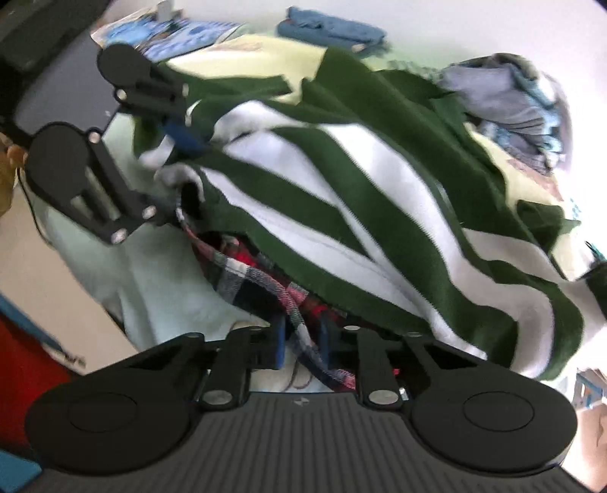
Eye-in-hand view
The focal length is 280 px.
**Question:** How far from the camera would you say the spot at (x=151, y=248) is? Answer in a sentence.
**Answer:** From the viewpoint of this photo, the spot at (x=151, y=248) is 0.203 m away.

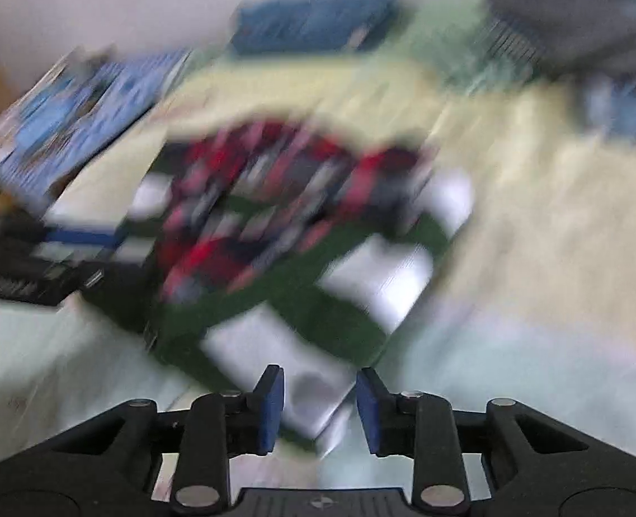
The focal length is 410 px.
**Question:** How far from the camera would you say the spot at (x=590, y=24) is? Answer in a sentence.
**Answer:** From the viewpoint of this photo, the spot at (x=590, y=24) is 0.279 m away.

